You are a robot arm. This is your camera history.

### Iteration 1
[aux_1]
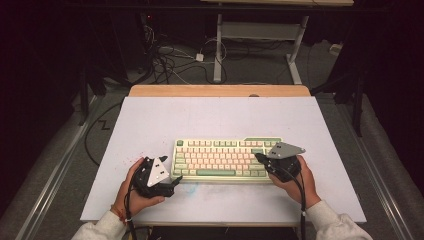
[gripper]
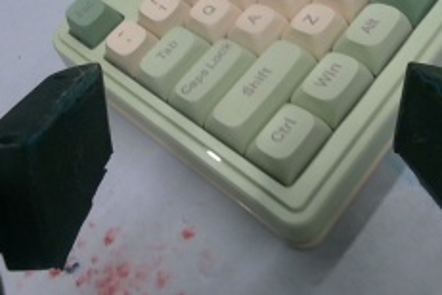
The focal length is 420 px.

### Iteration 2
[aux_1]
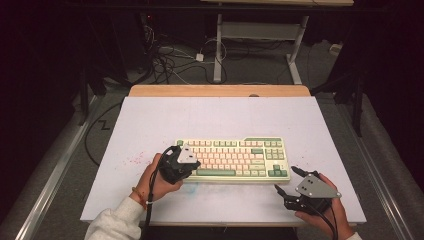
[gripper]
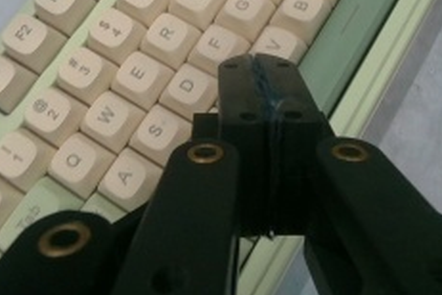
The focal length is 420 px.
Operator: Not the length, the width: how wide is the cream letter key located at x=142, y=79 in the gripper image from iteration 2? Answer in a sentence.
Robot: The breadth of the cream letter key located at x=142, y=79 in the gripper image from iteration 2 is about 18 millimeters.
